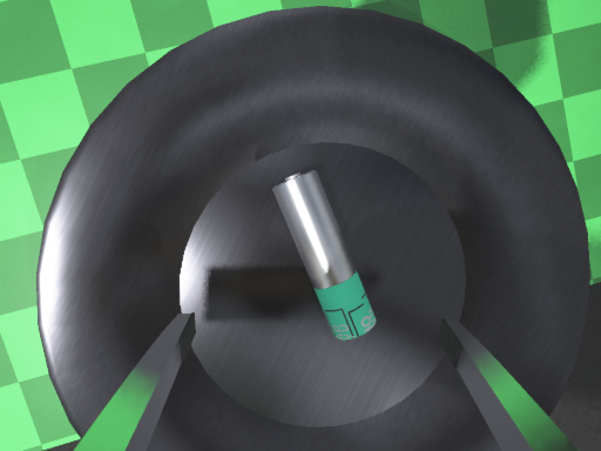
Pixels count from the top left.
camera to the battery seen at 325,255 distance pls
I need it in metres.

0.138

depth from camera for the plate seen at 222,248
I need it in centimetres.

15.2

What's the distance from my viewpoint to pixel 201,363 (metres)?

0.155

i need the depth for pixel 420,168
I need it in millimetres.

157

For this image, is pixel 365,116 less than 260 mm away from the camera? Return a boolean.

True

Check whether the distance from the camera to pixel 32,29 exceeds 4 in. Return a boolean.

True

